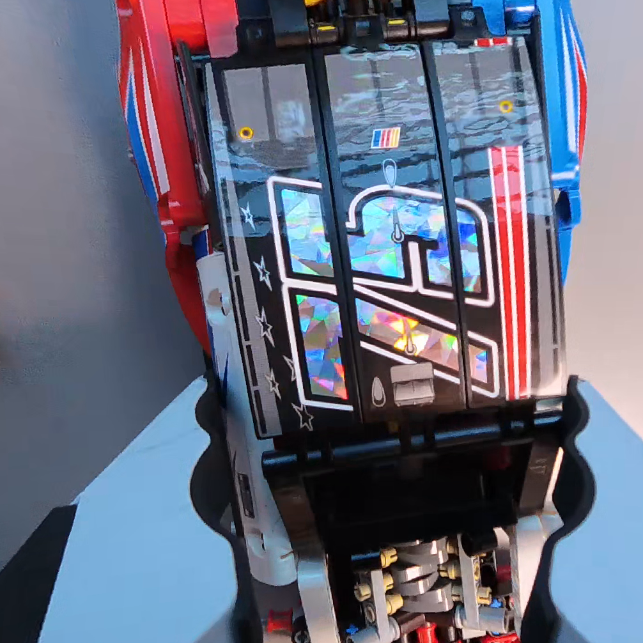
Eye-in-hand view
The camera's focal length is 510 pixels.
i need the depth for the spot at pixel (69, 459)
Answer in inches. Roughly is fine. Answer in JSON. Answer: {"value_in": 7}
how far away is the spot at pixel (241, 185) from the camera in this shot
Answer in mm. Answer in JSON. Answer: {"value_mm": 119}
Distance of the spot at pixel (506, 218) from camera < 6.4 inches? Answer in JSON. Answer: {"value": true}
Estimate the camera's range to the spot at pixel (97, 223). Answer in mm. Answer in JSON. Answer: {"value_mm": 190}
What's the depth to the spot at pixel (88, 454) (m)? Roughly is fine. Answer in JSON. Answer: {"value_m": 0.19}
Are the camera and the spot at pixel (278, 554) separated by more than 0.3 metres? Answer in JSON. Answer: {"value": false}
